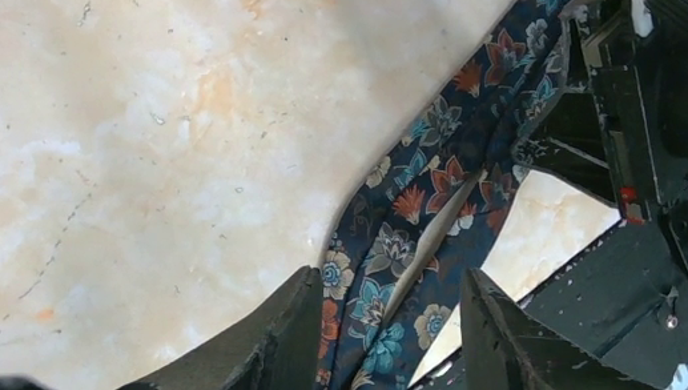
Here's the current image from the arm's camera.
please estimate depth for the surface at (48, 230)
Close to 242 mm.
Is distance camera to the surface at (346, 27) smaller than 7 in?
no
